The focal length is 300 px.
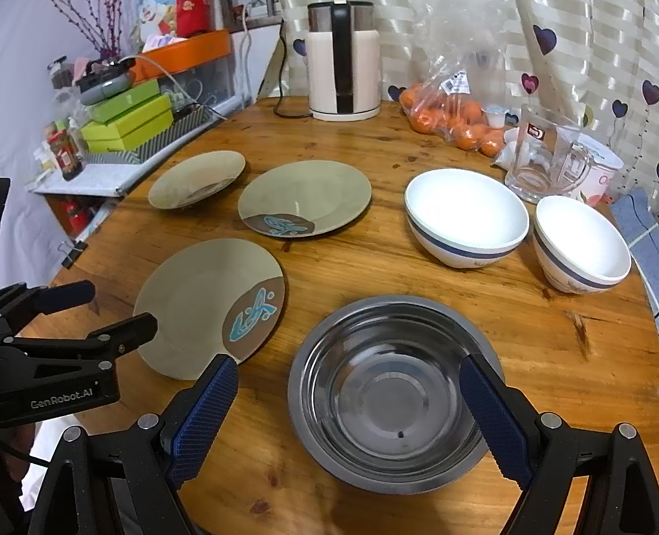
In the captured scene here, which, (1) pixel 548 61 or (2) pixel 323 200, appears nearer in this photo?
(2) pixel 323 200

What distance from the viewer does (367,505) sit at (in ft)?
0.473

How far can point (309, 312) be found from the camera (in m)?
0.248

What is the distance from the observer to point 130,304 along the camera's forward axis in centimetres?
26.9

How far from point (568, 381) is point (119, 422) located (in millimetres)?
371

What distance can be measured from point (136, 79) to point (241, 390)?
0.840m

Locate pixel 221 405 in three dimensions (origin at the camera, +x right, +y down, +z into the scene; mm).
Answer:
(-38, 48, 93)

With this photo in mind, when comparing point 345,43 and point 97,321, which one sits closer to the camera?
point 97,321

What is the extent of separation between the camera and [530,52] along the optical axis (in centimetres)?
41.7

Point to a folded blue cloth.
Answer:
(654, 254)

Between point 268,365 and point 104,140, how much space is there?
659 mm

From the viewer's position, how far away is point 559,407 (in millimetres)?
163

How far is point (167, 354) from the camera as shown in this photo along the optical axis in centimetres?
21.9

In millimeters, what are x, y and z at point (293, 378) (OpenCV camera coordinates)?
(-22, 65, 170)

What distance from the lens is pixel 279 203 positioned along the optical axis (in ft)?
1.105

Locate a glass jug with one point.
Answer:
[545,156]

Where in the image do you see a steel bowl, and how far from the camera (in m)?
(387,393), 0.194 m

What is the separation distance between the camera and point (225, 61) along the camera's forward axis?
0.671 meters

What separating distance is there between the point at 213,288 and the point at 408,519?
0.247 meters

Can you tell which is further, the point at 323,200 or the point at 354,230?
the point at 323,200
